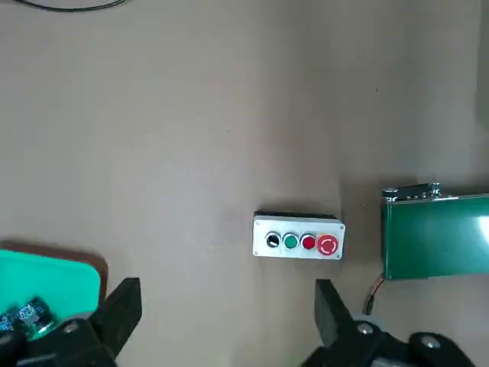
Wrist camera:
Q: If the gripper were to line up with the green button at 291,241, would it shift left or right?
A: right
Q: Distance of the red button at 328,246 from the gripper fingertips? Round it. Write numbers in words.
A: forty-two centimetres
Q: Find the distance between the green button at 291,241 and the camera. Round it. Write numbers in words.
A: fifty-five centimetres
